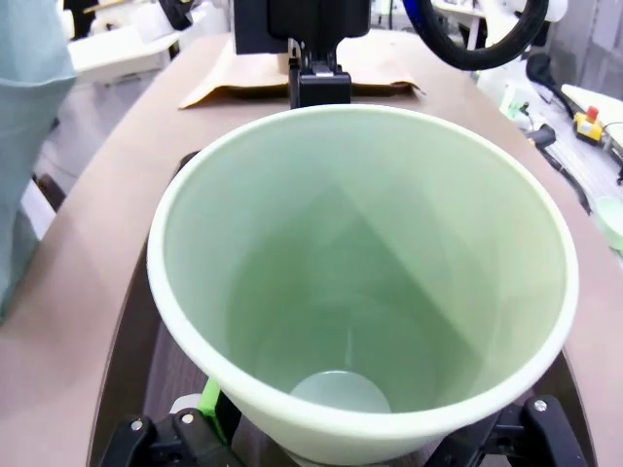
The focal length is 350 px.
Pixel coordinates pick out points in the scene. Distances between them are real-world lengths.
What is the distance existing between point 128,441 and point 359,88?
50.6 centimetres

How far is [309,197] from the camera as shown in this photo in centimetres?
12.3

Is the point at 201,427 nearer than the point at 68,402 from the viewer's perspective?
Yes

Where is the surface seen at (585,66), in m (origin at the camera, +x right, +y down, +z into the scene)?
(2.646, -1.662, 2.372)

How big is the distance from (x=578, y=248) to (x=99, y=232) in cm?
46.7

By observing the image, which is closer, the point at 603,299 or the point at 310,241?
the point at 310,241

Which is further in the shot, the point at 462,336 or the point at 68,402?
the point at 68,402

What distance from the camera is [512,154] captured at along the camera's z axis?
0.396 m

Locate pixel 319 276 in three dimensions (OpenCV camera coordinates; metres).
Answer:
(0.003, 0.016, 0.145)

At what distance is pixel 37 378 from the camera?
0.621ft

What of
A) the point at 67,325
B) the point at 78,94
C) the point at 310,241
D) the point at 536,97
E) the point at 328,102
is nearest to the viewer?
the point at 310,241

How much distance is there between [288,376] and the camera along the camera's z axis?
0.170 metres

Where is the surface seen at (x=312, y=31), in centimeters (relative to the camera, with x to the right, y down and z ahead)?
(0.1, -12.2, 18.5)

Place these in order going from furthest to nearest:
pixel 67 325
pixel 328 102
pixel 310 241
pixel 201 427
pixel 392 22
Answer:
1. pixel 392 22
2. pixel 67 325
3. pixel 328 102
4. pixel 310 241
5. pixel 201 427

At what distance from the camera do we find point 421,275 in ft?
0.417

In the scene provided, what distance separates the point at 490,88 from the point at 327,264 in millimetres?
850

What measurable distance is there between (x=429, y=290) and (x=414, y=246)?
18mm

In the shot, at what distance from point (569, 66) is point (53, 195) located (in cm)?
431.5

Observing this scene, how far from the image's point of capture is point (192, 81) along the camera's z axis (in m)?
0.561

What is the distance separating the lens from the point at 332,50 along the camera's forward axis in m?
0.194

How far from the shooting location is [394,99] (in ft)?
1.615

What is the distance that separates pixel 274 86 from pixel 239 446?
17.55 inches

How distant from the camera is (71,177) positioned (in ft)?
5.478
